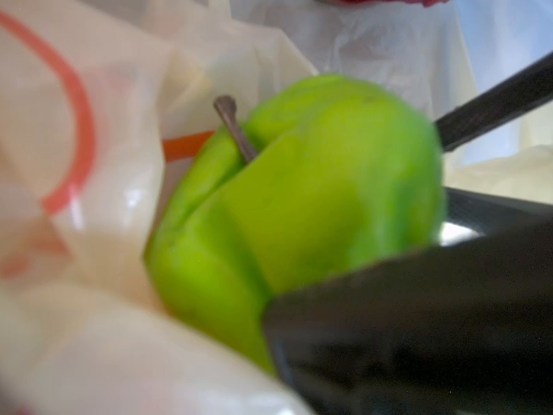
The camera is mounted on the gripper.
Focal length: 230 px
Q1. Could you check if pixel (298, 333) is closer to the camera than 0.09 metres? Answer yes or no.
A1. yes

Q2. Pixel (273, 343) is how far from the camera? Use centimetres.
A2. It's roughly 6.1 centimetres from the lens.

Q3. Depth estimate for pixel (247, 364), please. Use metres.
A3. Approximately 0.064 metres.

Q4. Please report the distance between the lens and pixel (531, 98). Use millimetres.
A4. Pixel (531, 98) sits about 63 millimetres away.

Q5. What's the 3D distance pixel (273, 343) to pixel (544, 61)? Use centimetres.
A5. Around 10.5 centimetres, point to point.

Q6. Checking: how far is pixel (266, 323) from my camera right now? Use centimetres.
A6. It's 6.2 centimetres away.

